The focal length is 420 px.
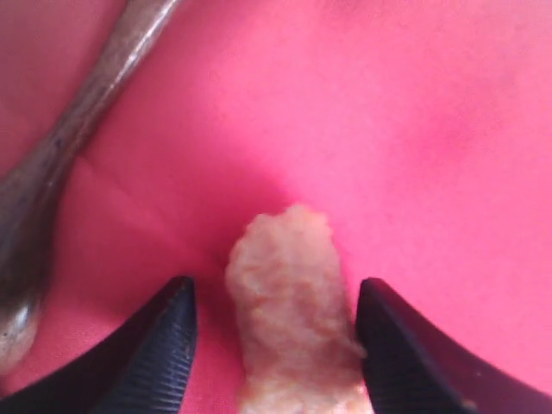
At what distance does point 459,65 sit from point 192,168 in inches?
3.06

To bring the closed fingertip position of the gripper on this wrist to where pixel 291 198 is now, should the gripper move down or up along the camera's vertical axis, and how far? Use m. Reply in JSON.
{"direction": "up", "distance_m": 0.031}

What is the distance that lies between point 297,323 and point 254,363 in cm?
1.7

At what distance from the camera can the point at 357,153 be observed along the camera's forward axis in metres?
0.120

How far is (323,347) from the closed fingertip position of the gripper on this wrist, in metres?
0.016

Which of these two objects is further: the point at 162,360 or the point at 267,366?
the point at 267,366

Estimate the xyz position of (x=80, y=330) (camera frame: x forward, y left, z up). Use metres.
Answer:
(0.118, 0.053, -0.039)

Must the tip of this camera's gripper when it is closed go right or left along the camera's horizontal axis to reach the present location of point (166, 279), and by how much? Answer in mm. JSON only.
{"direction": "left", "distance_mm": 31}

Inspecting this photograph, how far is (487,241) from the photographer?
0.126m

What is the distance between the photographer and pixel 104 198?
0.376 ft

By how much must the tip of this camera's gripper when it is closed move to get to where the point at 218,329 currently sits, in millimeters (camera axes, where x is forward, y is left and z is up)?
(2, 17, -6)

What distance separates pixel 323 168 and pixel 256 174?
0.019 metres

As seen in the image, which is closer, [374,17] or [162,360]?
[162,360]

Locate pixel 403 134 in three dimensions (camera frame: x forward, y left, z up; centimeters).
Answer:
(12.0, -3.6, 1.6)

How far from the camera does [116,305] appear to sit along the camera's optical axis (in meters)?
0.118

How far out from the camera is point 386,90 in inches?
4.61

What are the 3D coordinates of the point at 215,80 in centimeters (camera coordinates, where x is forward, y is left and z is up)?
(11.4, 1.6, 2.9)

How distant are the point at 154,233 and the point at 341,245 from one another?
0.173 ft

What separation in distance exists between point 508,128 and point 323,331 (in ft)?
0.251

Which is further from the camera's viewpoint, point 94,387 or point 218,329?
point 218,329

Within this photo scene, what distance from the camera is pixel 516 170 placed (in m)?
0.123

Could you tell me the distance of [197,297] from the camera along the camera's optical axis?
0.121 m

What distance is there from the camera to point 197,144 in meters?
0.115

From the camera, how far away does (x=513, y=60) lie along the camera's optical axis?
0.117 metres

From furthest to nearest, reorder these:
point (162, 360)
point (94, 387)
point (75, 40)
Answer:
1. point (75, 40)
2. point (162, 360)
3. point (94, 387)

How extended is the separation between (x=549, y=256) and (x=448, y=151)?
0.045 metres

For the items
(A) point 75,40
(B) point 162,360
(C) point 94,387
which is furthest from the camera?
(A) point 75,40
